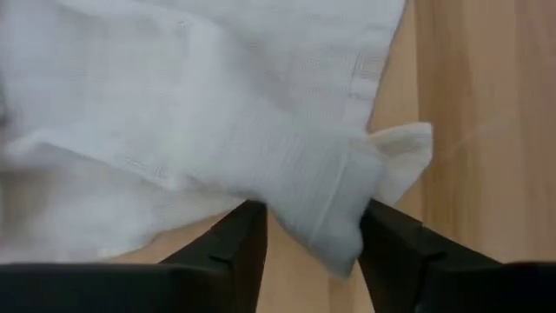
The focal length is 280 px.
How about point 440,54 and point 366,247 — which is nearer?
point 366,247

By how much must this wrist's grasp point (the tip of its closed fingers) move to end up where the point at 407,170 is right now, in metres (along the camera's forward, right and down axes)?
(0.028, 0.052, -0.014)

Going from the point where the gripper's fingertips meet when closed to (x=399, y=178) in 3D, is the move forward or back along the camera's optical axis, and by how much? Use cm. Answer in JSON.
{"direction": "forward", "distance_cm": 2.8}

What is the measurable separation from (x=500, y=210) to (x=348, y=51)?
109mm

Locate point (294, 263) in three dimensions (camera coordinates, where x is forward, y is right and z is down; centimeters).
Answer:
(15.0, 0.8, 5.5)

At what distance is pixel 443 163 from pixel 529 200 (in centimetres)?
4.2

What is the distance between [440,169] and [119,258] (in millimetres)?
173

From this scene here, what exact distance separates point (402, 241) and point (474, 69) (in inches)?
4.75

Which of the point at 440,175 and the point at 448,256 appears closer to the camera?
the point at 448,256

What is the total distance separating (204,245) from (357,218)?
50 mm

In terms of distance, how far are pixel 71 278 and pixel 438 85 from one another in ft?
0.53

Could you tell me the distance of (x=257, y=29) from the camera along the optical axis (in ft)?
0.47

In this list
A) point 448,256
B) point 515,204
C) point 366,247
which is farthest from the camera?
point 515,204

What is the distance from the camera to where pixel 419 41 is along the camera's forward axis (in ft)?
0.48

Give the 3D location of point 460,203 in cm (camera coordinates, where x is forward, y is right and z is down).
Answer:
(13.9, 9.0, 2.2)

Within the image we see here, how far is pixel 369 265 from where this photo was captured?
8.5cm

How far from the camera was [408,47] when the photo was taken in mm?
146

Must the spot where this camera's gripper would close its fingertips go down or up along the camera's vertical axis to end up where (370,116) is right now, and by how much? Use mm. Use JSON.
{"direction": "up", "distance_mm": 41}

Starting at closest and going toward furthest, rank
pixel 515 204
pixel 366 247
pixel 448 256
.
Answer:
pixel 448 256
pixel 366 247
pixel 515 204

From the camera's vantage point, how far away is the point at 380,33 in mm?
145

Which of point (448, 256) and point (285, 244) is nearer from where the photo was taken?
point (448, 256)

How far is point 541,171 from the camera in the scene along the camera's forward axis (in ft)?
0.44

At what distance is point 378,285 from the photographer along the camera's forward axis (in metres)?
0.08

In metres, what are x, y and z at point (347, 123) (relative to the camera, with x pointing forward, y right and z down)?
(0.144, 0.034, -0.018)

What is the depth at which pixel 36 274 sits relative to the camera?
3.5 centimetres

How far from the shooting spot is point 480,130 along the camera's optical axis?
0.14 meters

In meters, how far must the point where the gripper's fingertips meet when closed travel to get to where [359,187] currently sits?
0.03
